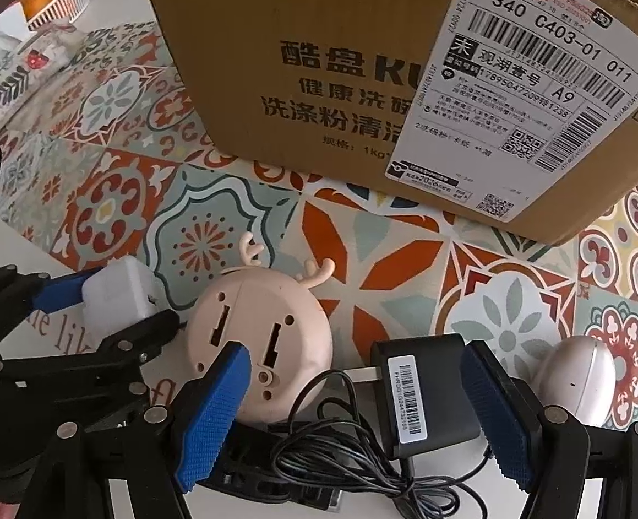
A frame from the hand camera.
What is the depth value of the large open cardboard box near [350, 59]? 11.1 cm
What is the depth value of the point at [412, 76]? 10.8 cm
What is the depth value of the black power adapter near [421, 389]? 13.1 cm
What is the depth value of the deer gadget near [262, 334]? 14.0 cm
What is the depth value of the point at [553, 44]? 7.0 cm
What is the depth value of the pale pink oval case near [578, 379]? 12.4 cm
